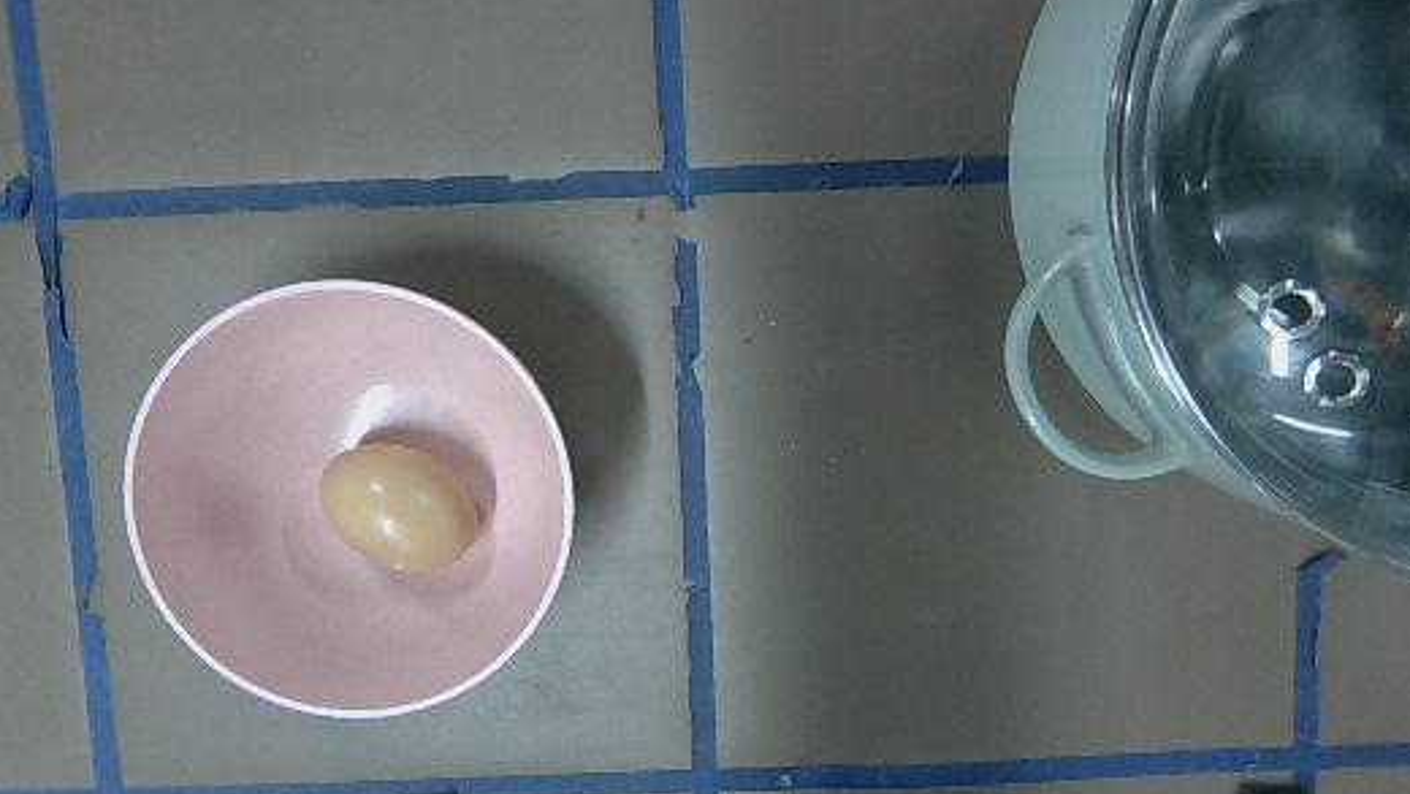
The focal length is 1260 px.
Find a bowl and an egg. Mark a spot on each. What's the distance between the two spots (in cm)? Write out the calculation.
Bowl: pixel (310, 369), depth ≈ 46.7 cm
Egg: pixel (394, 502), depth ≈ 44.9 cm
Difference across the image ≈ 6.0 cm
Depth difference = 46.7 − 44.9 = 1.8 cm
Distance = √(difference across the image² + depth difference²) = √(6.0² + 1.8²) = 6.3 cm
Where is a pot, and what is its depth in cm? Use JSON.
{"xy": [1311, 109], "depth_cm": 36.2}
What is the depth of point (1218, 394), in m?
0.344
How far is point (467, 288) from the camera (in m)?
0.478
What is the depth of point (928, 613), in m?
0.494
